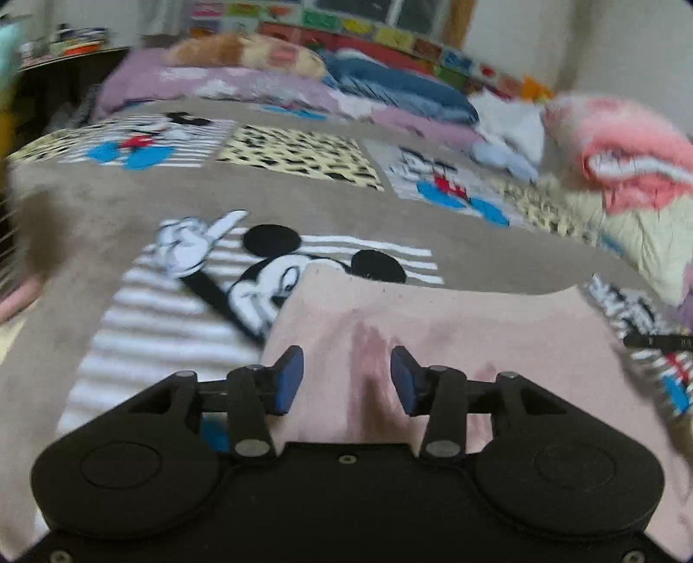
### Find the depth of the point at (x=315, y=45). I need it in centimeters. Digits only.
114.6

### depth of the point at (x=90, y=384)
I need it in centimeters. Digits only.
14.2

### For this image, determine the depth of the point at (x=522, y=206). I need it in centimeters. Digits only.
64.5

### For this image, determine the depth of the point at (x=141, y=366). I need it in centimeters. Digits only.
16.7

